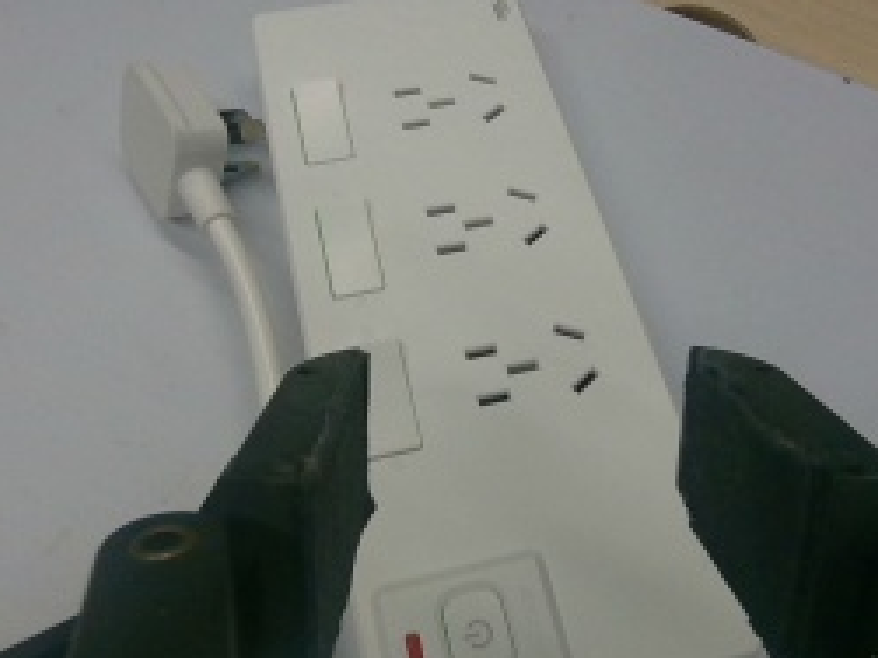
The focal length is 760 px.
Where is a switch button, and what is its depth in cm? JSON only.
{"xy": [477, 631], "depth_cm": 16.0}
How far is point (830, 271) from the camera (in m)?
0.234
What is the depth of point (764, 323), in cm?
22.5
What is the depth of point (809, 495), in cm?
7.3
